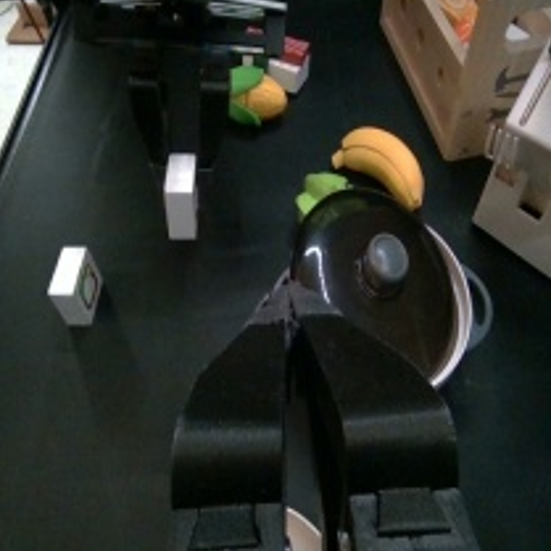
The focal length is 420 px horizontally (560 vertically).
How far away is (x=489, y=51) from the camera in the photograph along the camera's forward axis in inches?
15.78

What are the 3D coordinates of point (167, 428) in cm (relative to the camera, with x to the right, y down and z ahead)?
(-9.2, 9.8, 35.6)

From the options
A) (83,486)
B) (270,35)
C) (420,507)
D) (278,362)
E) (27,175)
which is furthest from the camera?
(27,175)

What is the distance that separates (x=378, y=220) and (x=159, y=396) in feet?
0.744

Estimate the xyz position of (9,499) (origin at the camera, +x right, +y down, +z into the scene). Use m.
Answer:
(-0.213, 0.135, 0.331)

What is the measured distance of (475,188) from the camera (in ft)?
1.559

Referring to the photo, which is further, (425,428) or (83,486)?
(83,486)

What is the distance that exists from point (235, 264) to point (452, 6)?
1.351 feet

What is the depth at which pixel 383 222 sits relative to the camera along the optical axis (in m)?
0.364

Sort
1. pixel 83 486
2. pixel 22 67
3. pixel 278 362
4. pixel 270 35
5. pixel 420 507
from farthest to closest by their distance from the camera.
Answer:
pixel 22 67 → pixel 83 486 → pixel 270 35 → pixel 278 362 → pixel 420 507

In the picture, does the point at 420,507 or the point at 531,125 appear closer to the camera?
the point at 420,507

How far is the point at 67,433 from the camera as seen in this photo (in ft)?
1.164

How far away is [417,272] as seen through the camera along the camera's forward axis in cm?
34.8

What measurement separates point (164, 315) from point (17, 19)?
2133mm

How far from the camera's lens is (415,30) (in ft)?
1.710

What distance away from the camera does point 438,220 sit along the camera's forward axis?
456 mm

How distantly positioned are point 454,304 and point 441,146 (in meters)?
0.207

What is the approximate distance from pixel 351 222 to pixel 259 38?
0.162 metres

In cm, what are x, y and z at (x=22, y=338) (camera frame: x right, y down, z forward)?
(-24.6, 4.6, 39.9)

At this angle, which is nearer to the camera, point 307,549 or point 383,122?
point 307,549

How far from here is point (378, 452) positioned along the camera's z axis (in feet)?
0.168

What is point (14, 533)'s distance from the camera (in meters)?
0.320

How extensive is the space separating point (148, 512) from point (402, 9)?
54.1 centimetres
